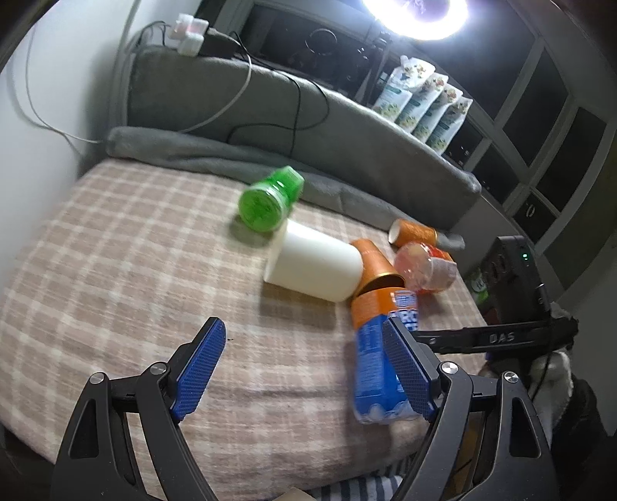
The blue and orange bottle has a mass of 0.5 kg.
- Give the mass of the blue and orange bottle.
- 0.5 kg
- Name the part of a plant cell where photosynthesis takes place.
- Photosynthesis takes place in the chloroplasts.
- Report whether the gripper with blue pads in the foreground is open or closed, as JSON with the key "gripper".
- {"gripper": "open"}
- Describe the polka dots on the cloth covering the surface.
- The cloth has no polka dots; it has a checked pattern.
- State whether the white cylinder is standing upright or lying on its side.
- Lying on its side
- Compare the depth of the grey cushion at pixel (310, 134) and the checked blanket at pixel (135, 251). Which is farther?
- the grey cushion
